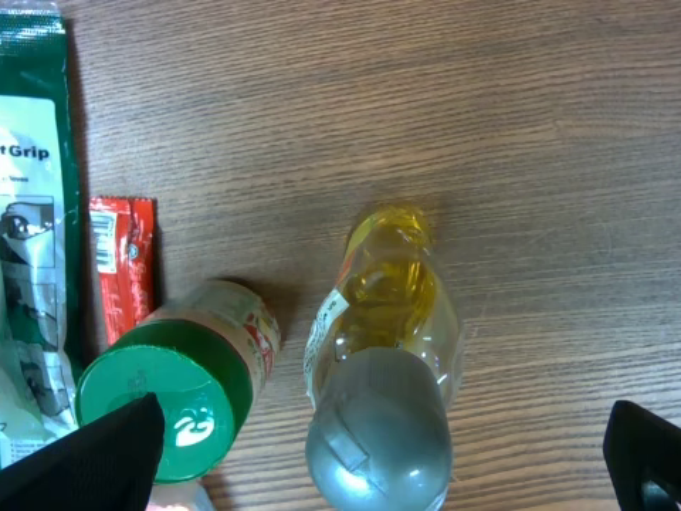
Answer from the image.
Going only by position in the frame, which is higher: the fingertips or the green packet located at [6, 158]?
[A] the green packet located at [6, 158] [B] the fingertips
[A] the green packet located at [6, 158]
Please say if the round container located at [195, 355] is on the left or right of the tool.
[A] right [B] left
[B] left
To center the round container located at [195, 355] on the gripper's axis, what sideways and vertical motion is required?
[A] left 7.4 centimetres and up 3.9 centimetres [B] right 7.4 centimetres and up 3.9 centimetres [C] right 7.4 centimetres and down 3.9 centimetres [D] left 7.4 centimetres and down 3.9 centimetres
[D] left 7.4 centimetres and down 3.9 centimetres
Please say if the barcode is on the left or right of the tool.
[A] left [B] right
[A] left
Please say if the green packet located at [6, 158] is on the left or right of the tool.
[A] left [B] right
[A] left
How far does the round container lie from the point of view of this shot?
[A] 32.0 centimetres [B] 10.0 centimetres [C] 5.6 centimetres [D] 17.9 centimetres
[D] 17.9 centimetres
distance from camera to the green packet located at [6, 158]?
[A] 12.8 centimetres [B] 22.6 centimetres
[B] 22.6 centimetres
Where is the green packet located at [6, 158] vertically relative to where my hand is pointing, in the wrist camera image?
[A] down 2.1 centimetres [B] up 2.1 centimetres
[B] up 2.1 centimetres
